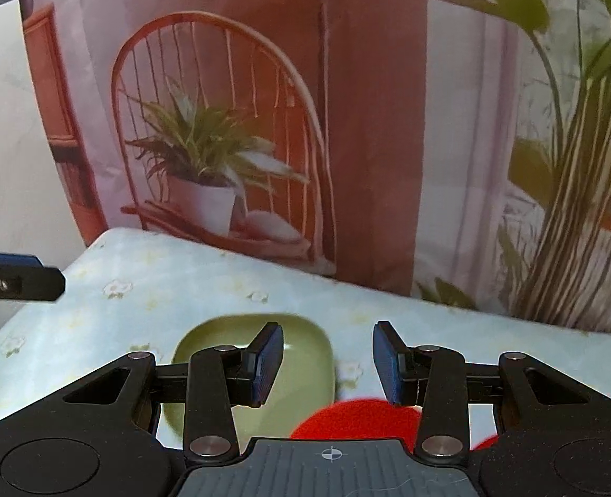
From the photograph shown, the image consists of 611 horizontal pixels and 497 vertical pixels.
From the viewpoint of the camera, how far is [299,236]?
0.56 metres

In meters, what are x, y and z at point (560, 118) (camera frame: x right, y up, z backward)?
(0.240, 0.123, -0.302)

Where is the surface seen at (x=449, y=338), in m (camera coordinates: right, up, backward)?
(0.147, -0.093, -0.382)

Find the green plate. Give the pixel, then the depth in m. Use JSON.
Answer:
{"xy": [304, 354], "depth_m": 0.365}

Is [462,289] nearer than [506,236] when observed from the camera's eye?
No

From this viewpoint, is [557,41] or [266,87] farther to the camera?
[266,87]

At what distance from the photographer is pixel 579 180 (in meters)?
0.32

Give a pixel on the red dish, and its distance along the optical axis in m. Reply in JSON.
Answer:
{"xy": [361, 418], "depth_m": 0.274}

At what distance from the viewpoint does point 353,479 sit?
5.1 cm

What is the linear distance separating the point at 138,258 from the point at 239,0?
1.246 feet

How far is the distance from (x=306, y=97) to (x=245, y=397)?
0.39 meters

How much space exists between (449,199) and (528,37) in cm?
19.9

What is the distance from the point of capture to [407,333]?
0.39 m

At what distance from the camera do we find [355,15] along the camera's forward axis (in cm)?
34.4

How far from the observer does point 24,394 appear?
1.108 feet

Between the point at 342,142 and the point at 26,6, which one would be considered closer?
the point at 342,142

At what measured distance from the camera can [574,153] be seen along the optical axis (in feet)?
1.02

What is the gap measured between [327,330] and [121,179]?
1.763 feet

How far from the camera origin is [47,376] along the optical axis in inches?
14.27
